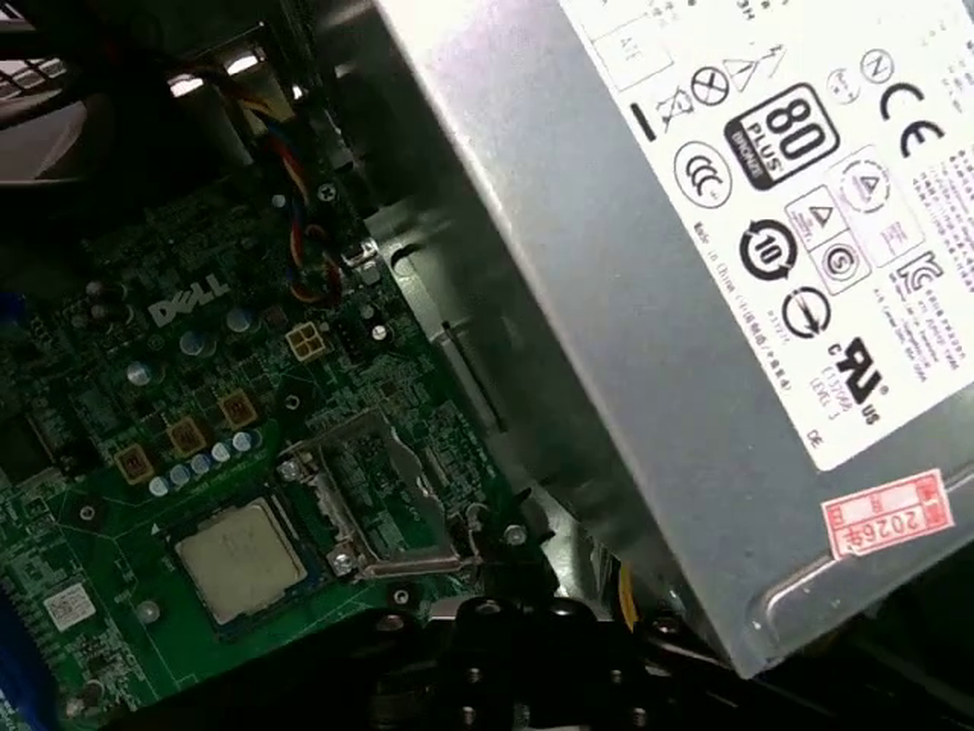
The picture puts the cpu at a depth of 19.4 centimetres.
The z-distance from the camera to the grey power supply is 6.7 centimetres.
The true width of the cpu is 3.3 centimetres.
